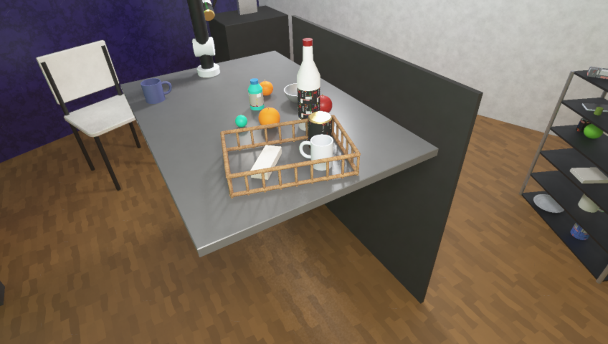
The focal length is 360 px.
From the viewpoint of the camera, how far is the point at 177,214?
2303 millimetres

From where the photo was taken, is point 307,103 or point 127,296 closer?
point 307,103

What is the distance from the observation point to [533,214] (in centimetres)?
220.9

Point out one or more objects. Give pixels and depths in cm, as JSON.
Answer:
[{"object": "bottle", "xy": [255, 95], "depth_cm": 136.4}, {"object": "mug", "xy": [319, 150], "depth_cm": 103.7}, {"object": "can", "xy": [208, 10], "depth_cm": 187.0}]

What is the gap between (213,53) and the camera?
5.347 ft

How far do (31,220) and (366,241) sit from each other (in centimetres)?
208.2

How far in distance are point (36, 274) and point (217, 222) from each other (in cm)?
165.9

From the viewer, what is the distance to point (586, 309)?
169.8cm

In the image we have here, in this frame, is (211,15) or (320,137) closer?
(320,137)

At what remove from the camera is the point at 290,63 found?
179.3 centimetres

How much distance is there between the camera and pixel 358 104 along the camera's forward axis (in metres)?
1.417

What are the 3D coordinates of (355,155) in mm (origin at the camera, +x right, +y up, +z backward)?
(144, 47, -1007)

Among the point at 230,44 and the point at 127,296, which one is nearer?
the point at 127,296

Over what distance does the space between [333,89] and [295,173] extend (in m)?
0.662

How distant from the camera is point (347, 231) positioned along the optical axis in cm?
214.1

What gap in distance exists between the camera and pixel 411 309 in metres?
1.725

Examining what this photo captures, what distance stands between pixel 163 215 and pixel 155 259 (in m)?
0.362

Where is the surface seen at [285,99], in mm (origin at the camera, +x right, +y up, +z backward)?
(-74, 290, -1467)
